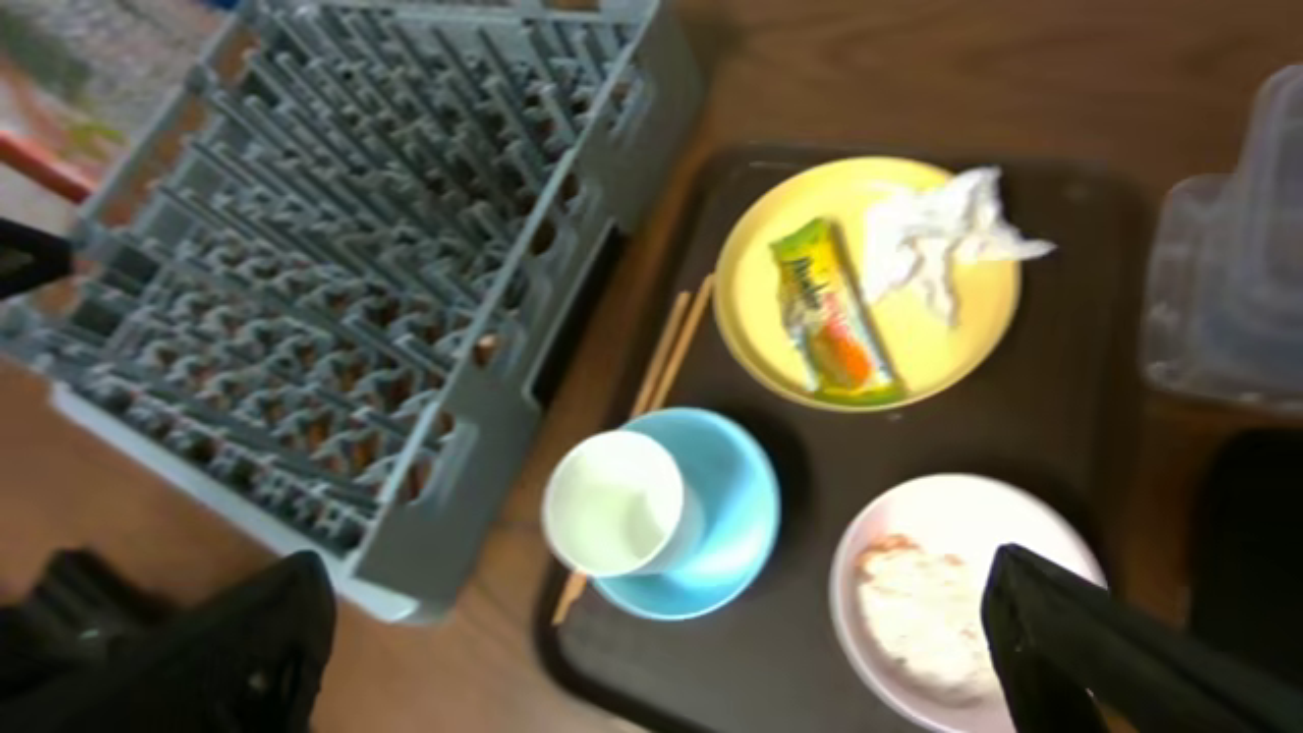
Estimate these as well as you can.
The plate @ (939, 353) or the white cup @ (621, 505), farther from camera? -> the plate
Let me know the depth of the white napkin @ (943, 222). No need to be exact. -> 0.40 metres
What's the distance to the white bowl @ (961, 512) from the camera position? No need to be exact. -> 0.33 metres
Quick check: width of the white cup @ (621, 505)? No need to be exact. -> 0.08 metres
